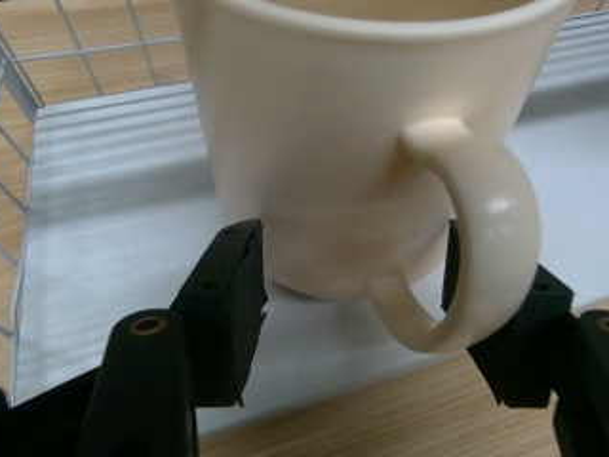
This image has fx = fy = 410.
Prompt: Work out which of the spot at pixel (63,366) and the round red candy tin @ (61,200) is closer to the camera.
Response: Not visible.

Prompt: Quick check: how far is the spot at pixel (284,25) from the spot at pixel (311,170) (metres)? Digits only.
Response: 0.027

Prompt: Give the depth of the cream mug @ (339,143) relative to the camera. (in metres) Digits only.
Response: 0.070

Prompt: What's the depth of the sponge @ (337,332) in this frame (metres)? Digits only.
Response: Sponge not visible.

Prompt: Find out if the spot at pixel (335,307) is farther than 0.2 meters from the camera
Response: No.

